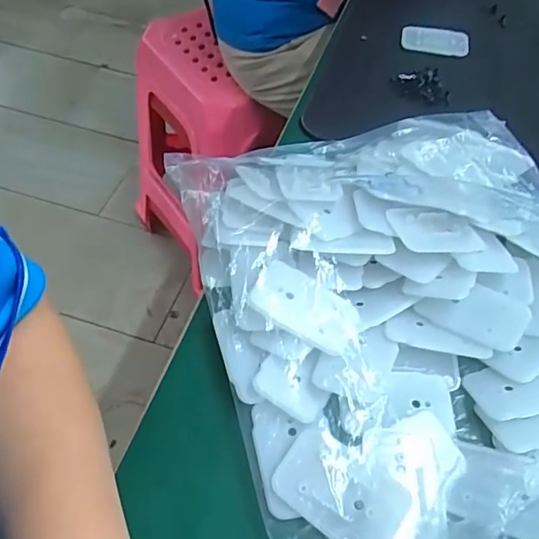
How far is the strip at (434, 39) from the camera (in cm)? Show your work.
Opposite edges: (401, 36), (469, 46)
True size ≈ 7.3 cm
Size in pixels = sqrt((469 - 401)^2 + (46 - 36)^2) = 69 px
Focal length ≈ 530 px
Depth = focal length * true size / size in pixels = 530 * 7.3 / 69 = 56.1 cm
